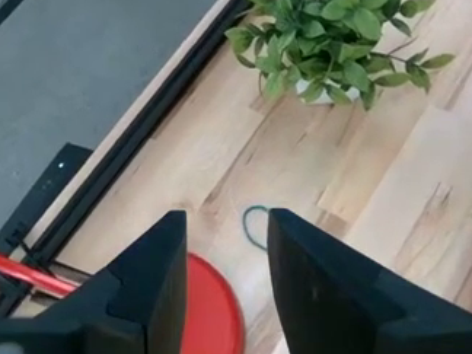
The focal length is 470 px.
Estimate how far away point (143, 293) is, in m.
0.07
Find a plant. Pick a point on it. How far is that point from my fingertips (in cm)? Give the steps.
Where the fingertips would meet: pixel (231, 231), depth ≈ 11.0 cm
Plant: pixel (312, 41), depth ≈ 39.3 cm
Forward = object depth - fingertip depth = 39.3 - 11.0 = 28.3 cm
Right of the fingertips ≈ 9.4 cm
Down from the fingertips ≈ -10.9 cm
Distance = sqrt(forward^2 + right^2 + down^2) = sqrt(28.3^2 + 9.4^2 + (-10.9)^2) = 31.7 cm
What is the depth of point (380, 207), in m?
0.44
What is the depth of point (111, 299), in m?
0.07
